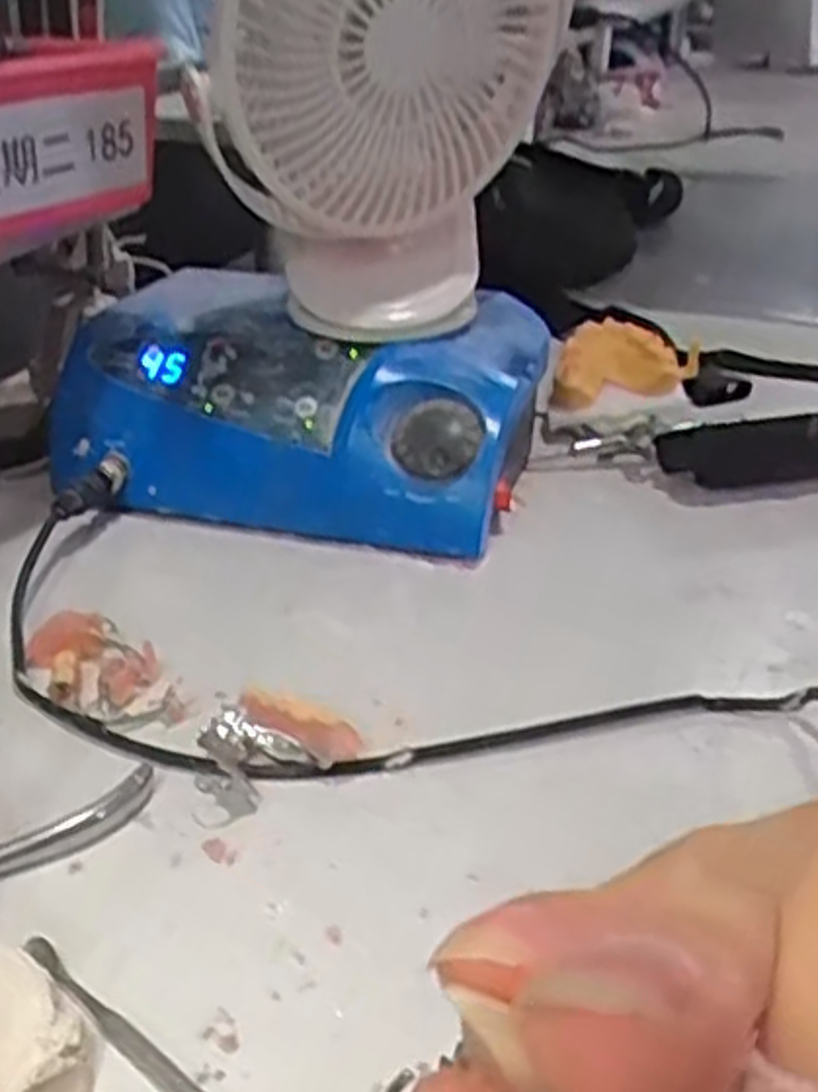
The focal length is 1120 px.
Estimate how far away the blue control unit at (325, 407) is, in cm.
58.4
